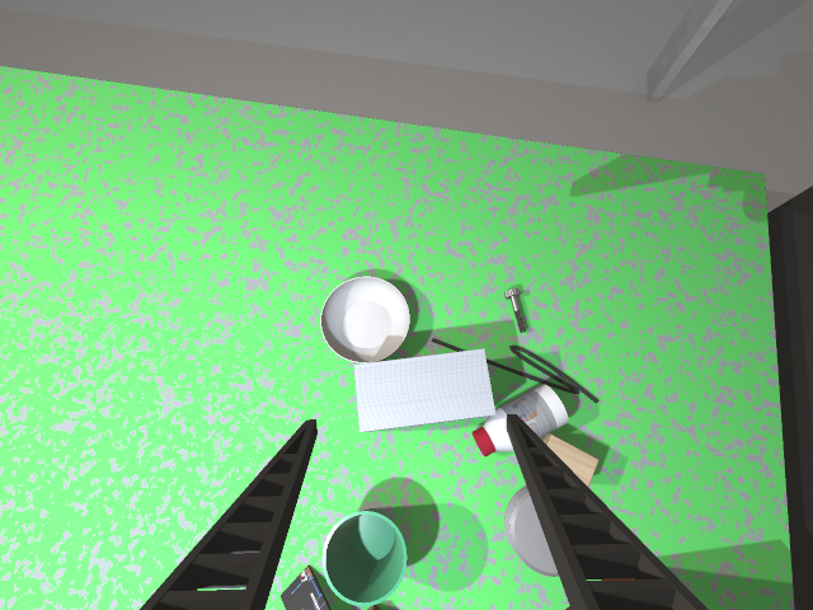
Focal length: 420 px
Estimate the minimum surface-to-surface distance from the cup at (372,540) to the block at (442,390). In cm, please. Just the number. 7
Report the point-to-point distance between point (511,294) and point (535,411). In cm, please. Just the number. 15
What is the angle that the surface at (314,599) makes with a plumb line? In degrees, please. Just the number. 53
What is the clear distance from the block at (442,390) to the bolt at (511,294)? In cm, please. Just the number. 7
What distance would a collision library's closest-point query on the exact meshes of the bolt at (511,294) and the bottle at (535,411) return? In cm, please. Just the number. 7
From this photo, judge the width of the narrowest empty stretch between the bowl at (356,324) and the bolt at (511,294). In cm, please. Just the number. 13
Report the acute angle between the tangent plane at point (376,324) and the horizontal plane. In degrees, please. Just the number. 0
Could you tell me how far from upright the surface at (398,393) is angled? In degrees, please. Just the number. 90
